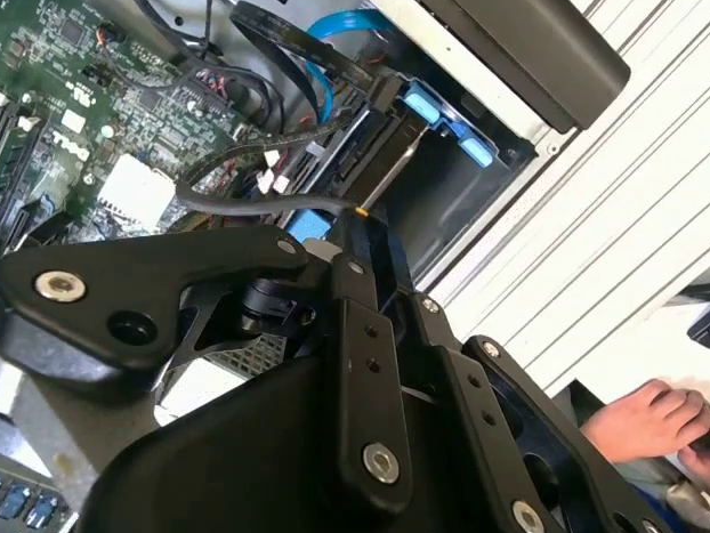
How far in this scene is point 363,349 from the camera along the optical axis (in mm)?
87

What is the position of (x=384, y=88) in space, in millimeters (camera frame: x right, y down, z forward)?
(11, -66, 167)

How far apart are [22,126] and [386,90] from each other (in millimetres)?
271

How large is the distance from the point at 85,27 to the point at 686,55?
424 mm

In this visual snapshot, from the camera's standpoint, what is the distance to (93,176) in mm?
333

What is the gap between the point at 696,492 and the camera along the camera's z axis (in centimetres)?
76.1

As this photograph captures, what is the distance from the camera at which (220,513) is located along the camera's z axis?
57mm

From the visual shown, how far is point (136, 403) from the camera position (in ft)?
0.23

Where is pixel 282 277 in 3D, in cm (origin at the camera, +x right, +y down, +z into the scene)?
(-1.7, 0.3, 10.8)

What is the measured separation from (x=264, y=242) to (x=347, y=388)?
0.05m

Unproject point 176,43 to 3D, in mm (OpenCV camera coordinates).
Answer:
(-118, -148, 294)

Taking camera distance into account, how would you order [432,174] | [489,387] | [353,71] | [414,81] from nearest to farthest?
[489,387] → [353,71] → [414,81] → [432,174]

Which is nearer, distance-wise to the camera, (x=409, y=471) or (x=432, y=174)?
(x=409, y=471)

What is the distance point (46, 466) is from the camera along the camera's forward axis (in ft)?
0.21

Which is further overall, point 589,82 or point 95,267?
point 589,82

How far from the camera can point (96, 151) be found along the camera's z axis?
0.33 m

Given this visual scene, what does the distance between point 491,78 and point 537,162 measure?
42 millimetres

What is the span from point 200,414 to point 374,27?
0.521ft

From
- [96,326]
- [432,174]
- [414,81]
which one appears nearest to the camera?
[96,326]

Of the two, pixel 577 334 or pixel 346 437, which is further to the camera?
pixel 577 334

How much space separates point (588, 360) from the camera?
0.46m

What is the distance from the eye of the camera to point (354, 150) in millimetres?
206

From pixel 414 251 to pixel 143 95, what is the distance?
0.22 metres
